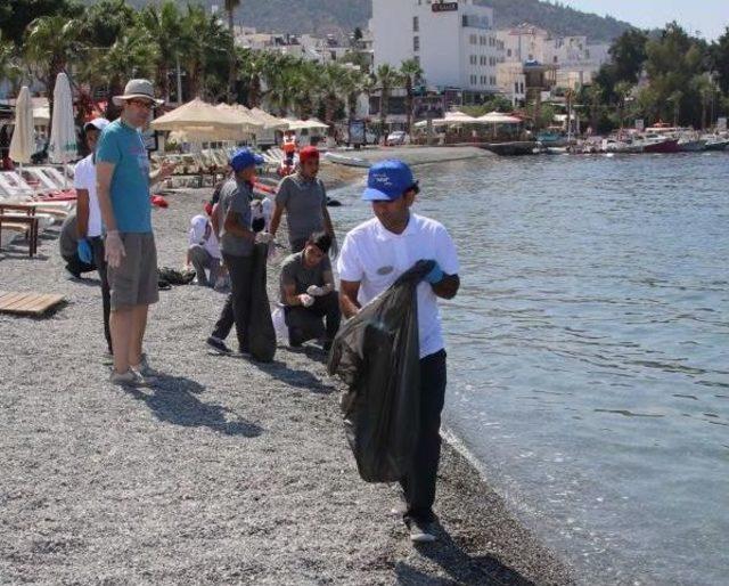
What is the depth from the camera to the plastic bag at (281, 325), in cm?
1032.0
